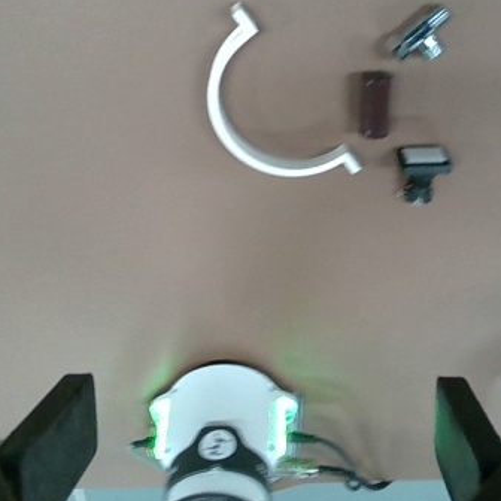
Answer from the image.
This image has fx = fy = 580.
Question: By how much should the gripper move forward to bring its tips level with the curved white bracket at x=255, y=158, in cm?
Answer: 42.2

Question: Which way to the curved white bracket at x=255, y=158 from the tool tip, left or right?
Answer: left

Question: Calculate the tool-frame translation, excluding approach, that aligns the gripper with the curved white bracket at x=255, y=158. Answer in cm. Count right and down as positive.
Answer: (-3.6, -5.8)

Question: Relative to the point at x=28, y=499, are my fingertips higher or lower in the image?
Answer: higher

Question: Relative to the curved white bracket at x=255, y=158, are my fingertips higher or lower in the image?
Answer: lower

